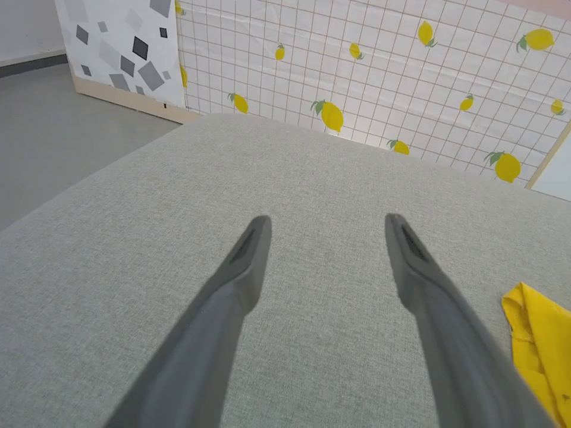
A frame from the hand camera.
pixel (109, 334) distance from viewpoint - 20.5 cm.
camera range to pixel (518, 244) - 29.0 cm.
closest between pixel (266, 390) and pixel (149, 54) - Pixel (266, 390).
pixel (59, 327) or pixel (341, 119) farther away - Pixel (341, 119).
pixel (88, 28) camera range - 106.9 cm.
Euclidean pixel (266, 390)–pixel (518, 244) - 29.8 cm.
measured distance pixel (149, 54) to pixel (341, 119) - 72.2 cm.
